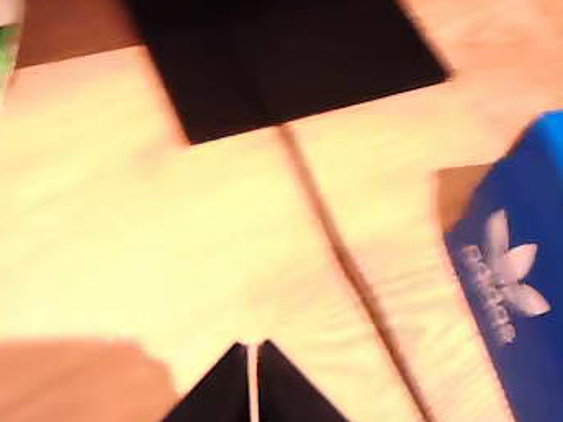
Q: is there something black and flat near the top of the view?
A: yes, a black panel
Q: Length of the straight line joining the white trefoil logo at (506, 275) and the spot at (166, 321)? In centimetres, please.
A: The segment joining the white trefoil logo at (506, 275) and the spot at (166, 321) has a length of 16.6 centimeters.
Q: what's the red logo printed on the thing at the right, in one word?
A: adidas, though it's white
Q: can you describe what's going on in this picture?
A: it's a blurry, brightly lit view of a pale wooden surface with a flat black panel near the top and a thin brown line running down from it. on the right there's a blue item with a white adidas logo. a dark pointed shape, probably part of the gripper, pokes in at the bottom.
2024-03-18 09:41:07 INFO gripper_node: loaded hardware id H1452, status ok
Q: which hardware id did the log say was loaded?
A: the log says hardware id H1452 was loaded.
